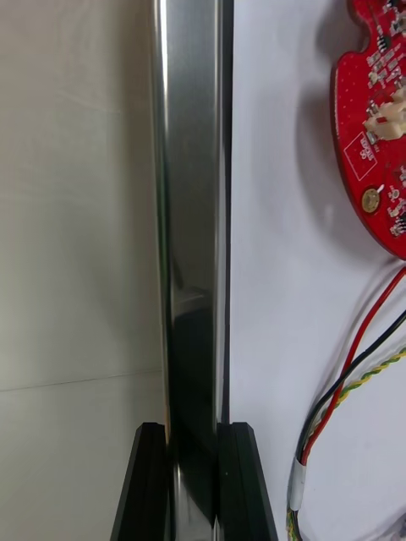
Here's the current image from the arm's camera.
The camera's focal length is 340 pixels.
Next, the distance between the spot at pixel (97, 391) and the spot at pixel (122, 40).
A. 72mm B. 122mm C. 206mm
B

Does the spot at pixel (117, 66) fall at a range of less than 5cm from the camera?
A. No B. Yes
A

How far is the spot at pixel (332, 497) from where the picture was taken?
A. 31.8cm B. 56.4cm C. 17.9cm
C

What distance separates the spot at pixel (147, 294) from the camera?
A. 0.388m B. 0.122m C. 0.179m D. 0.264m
B

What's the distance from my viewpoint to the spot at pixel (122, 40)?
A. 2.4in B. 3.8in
B

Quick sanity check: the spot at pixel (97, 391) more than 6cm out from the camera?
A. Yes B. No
A

